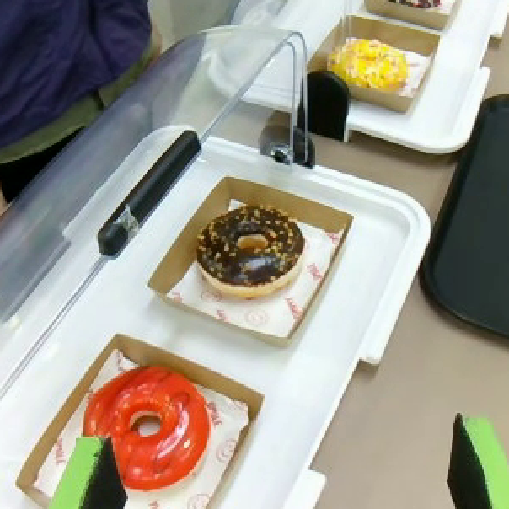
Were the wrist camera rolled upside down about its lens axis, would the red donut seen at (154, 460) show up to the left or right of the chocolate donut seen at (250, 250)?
right
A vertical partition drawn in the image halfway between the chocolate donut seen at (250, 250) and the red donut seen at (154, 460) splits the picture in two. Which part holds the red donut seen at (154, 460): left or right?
left
